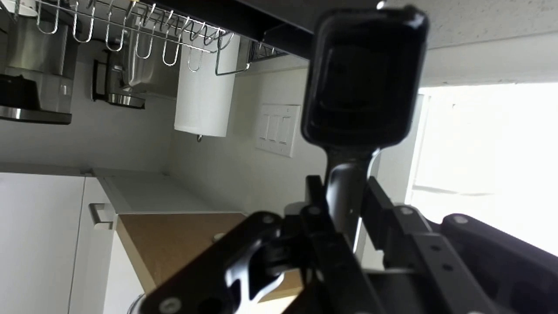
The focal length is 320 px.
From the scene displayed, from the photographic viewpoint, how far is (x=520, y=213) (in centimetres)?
41.3

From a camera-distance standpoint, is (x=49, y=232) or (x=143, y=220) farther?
(x=49, y=232)

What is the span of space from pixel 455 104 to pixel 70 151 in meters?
1.40

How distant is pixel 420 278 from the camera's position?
0.09 m

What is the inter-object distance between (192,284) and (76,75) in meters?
1.46

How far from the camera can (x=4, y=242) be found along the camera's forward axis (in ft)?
3.33

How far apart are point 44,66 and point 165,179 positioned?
570mm

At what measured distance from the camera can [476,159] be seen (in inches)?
18.15

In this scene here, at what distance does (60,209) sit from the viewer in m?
1.07

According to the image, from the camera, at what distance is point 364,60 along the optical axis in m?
0.13

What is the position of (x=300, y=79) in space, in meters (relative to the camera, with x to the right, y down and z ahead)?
(0.045, -0.187, 0.755)

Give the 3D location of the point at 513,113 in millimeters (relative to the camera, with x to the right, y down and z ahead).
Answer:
(304, -59, 419)

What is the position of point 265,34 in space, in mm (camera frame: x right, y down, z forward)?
(-14, -105, 270)

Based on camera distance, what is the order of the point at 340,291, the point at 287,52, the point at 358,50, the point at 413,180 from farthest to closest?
the point at 413,180, the point at 287,52, the point at 358,50, the point at 340,291

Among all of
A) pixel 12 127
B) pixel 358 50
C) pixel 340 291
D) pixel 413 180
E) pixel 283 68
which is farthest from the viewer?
pixel 12 127

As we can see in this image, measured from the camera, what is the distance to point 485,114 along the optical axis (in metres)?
0.45

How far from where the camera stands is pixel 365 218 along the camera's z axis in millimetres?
146

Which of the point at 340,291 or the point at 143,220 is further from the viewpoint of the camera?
the point at 143,220

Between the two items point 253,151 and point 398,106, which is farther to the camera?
point 253,151

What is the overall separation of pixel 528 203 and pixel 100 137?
1.44m

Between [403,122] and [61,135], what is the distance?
1.49 metres

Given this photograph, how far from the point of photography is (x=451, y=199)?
0.48 metres

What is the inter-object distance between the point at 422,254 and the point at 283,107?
729 millimetres
